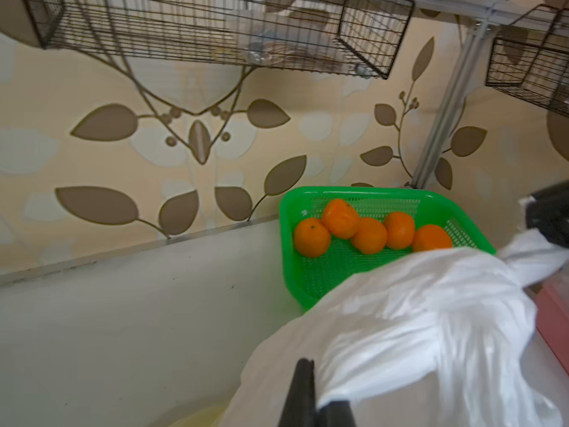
viewer distance to the spot at (509, 32): 52 centimeters
viewer distance to the spot at (28, 319): 44 centimeters
viewer distance to the spot at (353, 407): 11 centimeters
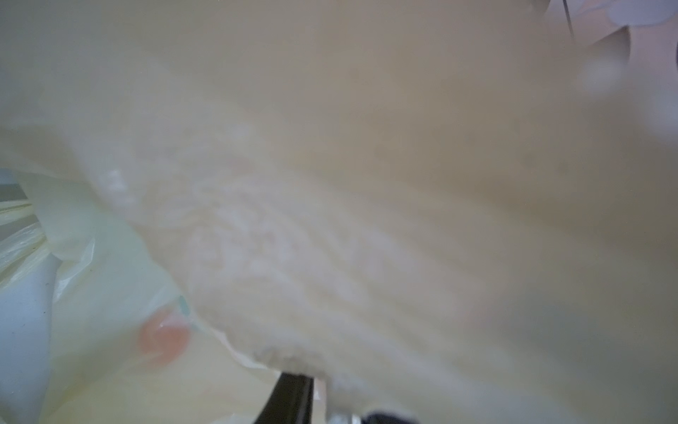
viewer distance to the spot at (591, 57): 40 centimeters
viewer distance to the spot at (358, 396): 7 centimeters
viewer distance to the spot at (613, 54): 40 centimeters
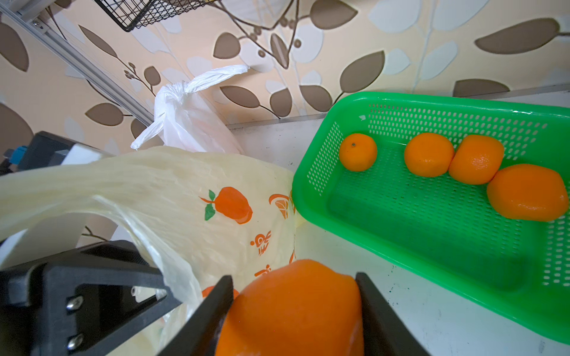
viewer distance to the spot at (462, 17): 34 centimeters
viewer distance to the spot at (415, 217): 35 centimeters
viewer distance to the spot at (503, 41): 35 centimeters
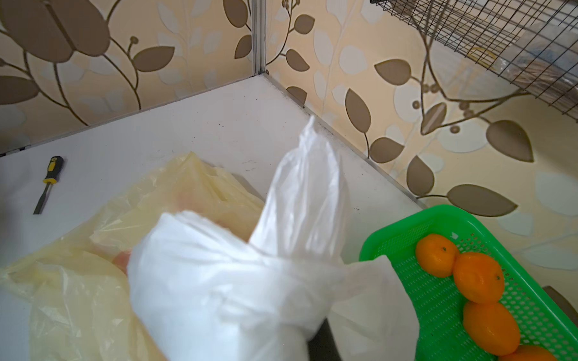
viewer distance to the spot at (433, 19): 35 centimeters
viewer distance to the spot at (293, 66): 67 centimeters
viewer distance to the spot at (291, 348): 6 centimeters
